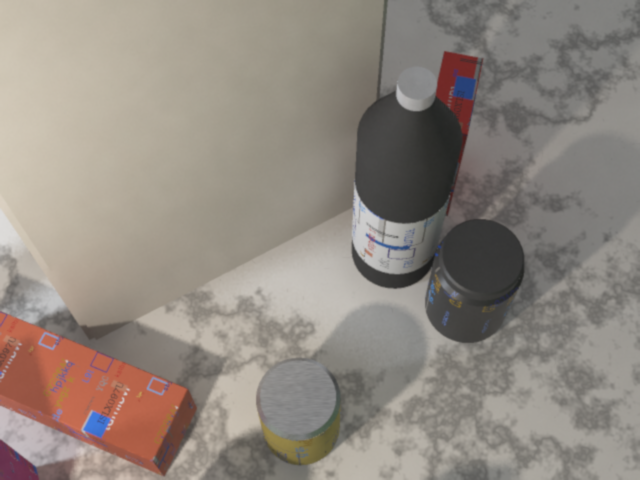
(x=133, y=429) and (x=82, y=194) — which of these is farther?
(x=133, y=429)

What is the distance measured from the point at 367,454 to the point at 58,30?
0.523 meters

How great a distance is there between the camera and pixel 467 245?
0.898m

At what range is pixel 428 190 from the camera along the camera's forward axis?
0.826 m

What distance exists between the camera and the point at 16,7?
0.566 meters

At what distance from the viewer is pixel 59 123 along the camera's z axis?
0.675 metres

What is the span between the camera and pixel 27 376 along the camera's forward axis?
2.989ft

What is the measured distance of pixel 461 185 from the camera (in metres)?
1.068

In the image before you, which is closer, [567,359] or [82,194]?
[82,194]

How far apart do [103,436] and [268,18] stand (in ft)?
1.354

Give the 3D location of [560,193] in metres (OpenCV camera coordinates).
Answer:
(0.258, -0.050, 1.063)

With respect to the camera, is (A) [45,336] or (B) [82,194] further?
(A) [45,336]

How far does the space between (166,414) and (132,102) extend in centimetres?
32.2

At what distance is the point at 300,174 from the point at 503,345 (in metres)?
0.270

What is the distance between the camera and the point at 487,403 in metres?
0.967

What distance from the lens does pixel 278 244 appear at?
1037 millimetres

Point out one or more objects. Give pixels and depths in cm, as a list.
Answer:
- can (299, 410): 85.4 cm
- bottle (403, 181): 80.7 cm

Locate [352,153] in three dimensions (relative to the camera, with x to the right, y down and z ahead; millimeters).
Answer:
(31, -83, 949)
